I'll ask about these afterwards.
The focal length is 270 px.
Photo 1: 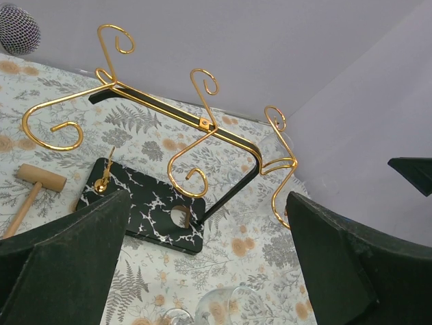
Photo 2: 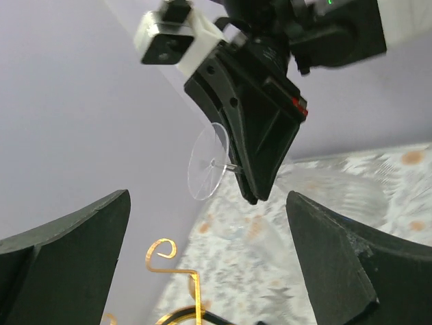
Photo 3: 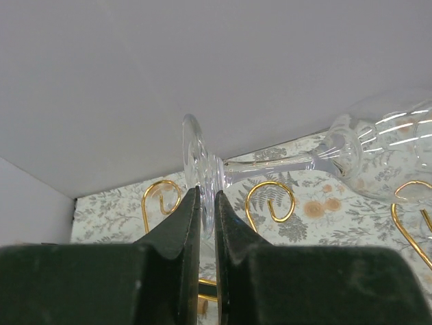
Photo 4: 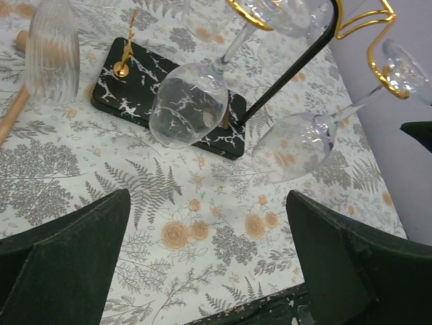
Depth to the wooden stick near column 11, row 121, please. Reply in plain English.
The camera sees the wooden stick near column 11, row 121 at a depth of 31.6 cm.
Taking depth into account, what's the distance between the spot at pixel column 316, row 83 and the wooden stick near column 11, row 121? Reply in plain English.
As the crow flies, the spot at pixel column 316, row 83 to the wooden stick near column 11, row 121 is 70.5 cm.
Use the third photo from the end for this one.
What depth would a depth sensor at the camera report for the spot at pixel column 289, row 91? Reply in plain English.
In camera coordinates, the spot at pixel column 289, row 91 has a depth of 23.6 cm.
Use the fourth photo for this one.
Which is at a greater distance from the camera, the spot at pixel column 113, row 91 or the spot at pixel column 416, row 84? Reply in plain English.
Of the two, the spot at pixel column 113, row 91 and the spot at pixel column 416, row 84, the farther is the spot at pixel column 113, row 91.
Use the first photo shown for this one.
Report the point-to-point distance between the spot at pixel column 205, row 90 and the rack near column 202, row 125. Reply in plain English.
Measured in 3D, the distance from the spot at pixel column 205, row 90 to the rack near column 202, row 125 is 51.1 cm.
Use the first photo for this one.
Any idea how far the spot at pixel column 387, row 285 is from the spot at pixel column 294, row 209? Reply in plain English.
The spot at pixel column 294, row 209 lies at a distance from the spot at pixel column 387, row 285 of about 7.1 cm.
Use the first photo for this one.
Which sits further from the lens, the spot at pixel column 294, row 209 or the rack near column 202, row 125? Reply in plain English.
Of the two, the rack near column 202, row 125 and the spot at pixel column 294, row 209, the farther is the rack near column 202, row 125.
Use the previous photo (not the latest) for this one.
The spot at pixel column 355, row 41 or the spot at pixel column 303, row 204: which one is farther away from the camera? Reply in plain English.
When the spot at pixel column 355, row 41 and the spot at pixel column 303, row 204 are compared by camera distance, the farther is the spot at pixel column 303, row 204.
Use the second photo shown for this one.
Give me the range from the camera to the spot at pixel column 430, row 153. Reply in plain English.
The picture puts the spot at pixel column 430, row 153 at a depth of 58.7 cm.
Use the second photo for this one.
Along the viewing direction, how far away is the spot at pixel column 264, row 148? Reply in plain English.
The distance from the camera to the spot at pixel column 264, row 148 comes out to 22.6 cm.
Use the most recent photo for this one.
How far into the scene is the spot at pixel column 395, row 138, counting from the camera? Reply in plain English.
The z-distance from the camera to the spot at pixel column 395, row 138 is 76.0 cm.
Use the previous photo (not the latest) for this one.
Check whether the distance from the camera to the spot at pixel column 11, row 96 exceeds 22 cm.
yes
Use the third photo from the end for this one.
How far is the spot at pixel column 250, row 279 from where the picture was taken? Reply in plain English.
The spot at pixel column 250, row 279 has a depth from the camera of 63.7 cm.
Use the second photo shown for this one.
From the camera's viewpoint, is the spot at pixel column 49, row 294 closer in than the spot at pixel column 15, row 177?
yes
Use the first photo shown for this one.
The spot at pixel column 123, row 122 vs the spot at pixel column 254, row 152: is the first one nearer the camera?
no
